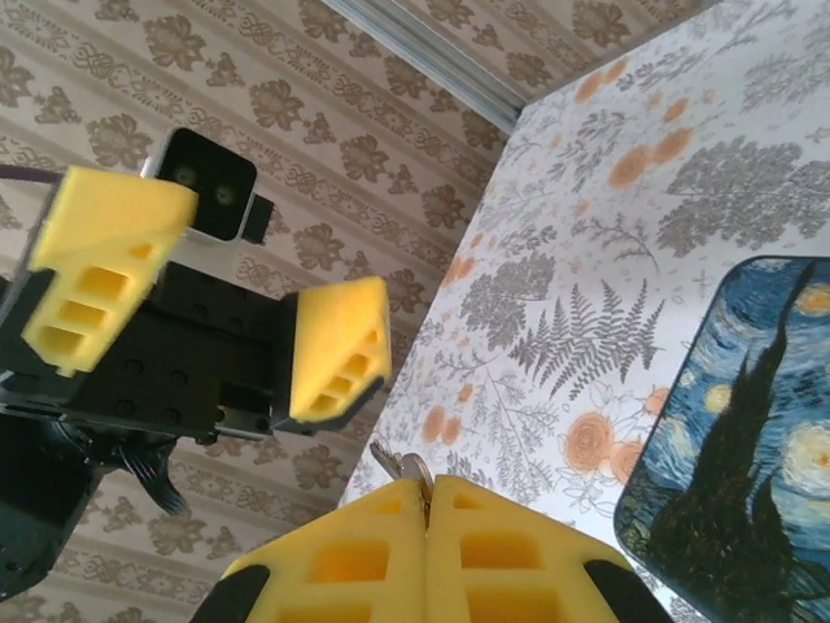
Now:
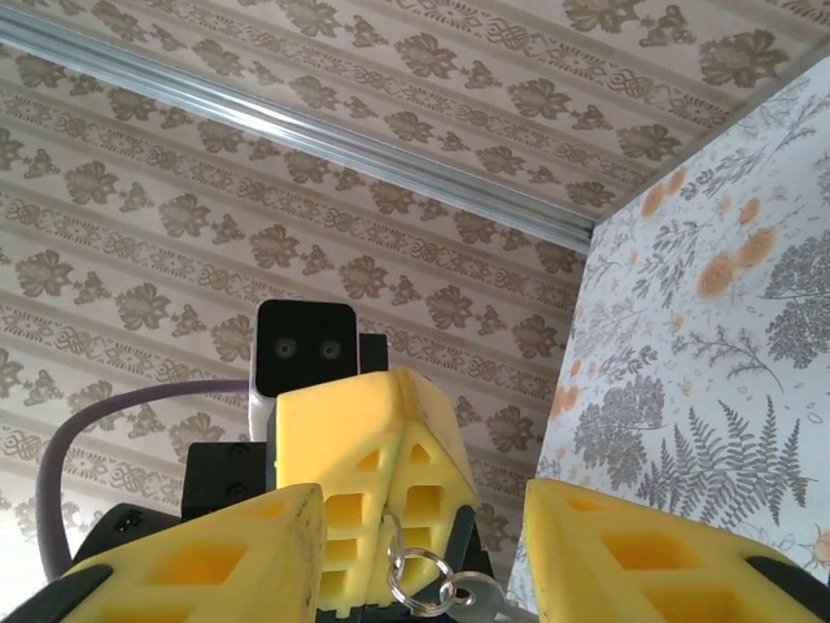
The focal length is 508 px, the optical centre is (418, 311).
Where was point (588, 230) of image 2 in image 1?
[517, 109]
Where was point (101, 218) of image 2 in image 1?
out of view
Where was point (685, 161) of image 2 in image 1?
[629, 51]
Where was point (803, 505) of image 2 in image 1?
[647, 368]
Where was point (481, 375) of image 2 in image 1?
[383, 234]
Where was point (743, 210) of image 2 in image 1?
[670, 108]
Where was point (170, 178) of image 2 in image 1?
out of view
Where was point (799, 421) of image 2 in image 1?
[664, 301]
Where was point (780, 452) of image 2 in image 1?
[641, 325]
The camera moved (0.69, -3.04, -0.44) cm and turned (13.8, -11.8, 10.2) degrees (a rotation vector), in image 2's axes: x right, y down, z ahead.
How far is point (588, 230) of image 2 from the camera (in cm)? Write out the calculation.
Same point in image 1: (517, 109)
Lens distortion: small
Corrected for the turn = (517, 109) rotated by (-13.8, 11.8, -10.2) degrees = (593, 210)
Shift in y = 210 - 230 = -20 px
Pixels from centre = 210 - 311 = -101 px
Depth = (focal length × move down - pixels from centre × move ahead) / shift = (508 × (-3.04) - (-101) × (-0.44)) / (-20) = (-1544.32 - 44.44) / (-20) = -1588.76 / (-20) = 79.4 cm
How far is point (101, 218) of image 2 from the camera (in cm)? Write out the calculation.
Same point in image 1: out of view, so can't triangulate
Depth by eye ≈ 70.9 cm
